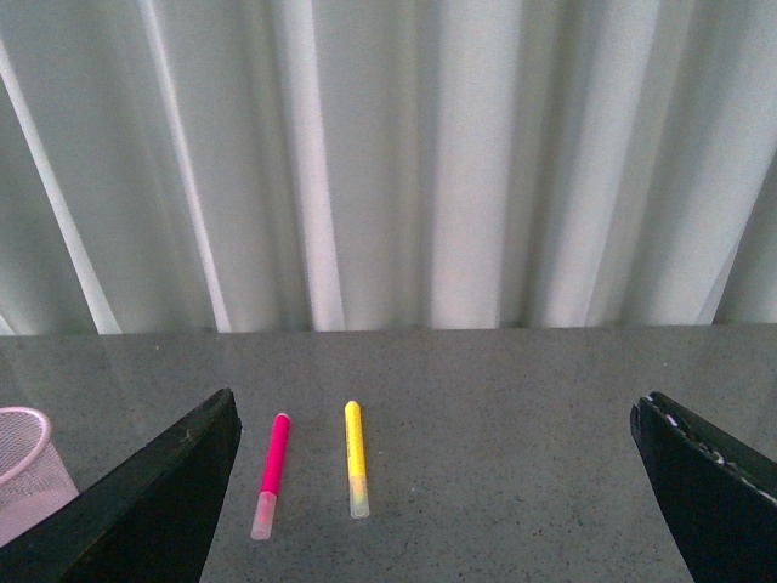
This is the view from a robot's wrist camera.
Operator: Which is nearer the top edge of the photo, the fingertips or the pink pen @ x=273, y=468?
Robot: The fingertips.
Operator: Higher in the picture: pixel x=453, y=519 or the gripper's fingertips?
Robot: The gripper's fingertips.
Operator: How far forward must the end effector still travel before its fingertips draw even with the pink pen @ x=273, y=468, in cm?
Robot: 22.4 cm.
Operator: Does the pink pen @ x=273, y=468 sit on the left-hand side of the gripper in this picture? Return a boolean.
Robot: True
